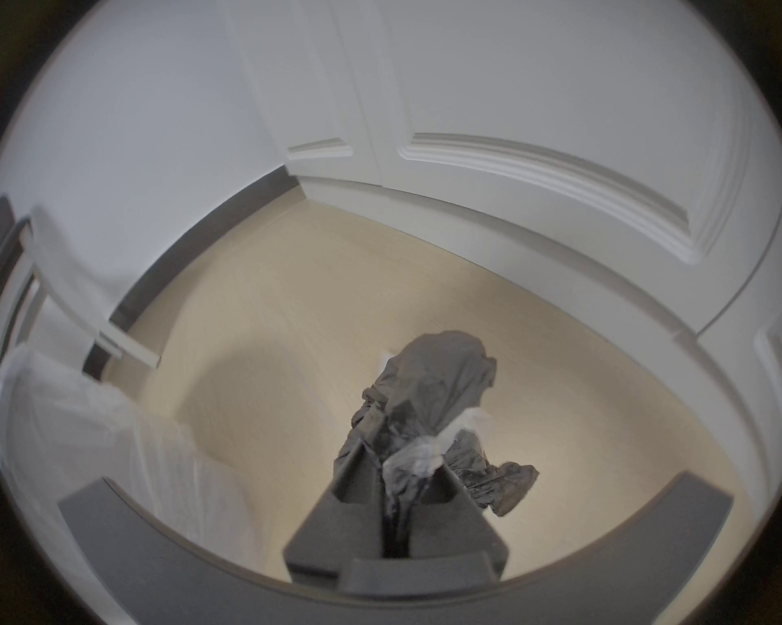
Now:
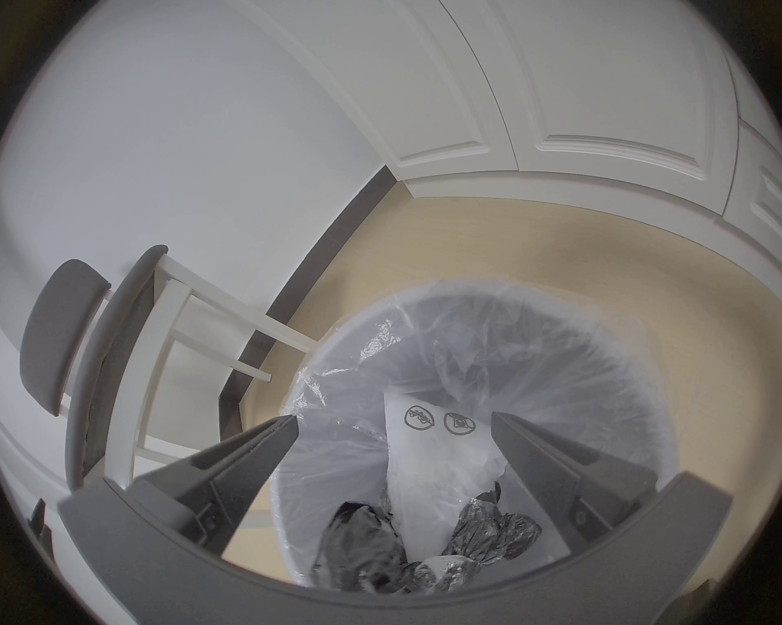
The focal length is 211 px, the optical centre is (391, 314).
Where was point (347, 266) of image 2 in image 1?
[213, 258]
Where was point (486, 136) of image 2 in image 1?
[349, 132]
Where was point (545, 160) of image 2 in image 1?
[410, 175]
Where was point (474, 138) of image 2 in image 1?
[339, 135]
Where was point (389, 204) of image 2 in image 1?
[286, 199]
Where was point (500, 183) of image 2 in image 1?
[371, 202]
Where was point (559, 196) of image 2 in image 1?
[432, 233]
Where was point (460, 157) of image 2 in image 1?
[328, 159]
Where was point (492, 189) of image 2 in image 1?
[365, 207]
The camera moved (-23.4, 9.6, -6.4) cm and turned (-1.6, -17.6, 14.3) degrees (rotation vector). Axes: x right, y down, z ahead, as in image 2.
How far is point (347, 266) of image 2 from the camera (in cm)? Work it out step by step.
In image 1: (213, 258)
Lens distortion: too large to triangulate
Depth by eye: about 70.8 cm
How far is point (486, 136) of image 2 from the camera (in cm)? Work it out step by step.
In image 1: (349, 132)
Lens distortion: too large to triangulate
Depth by eye: about 31.4 cm
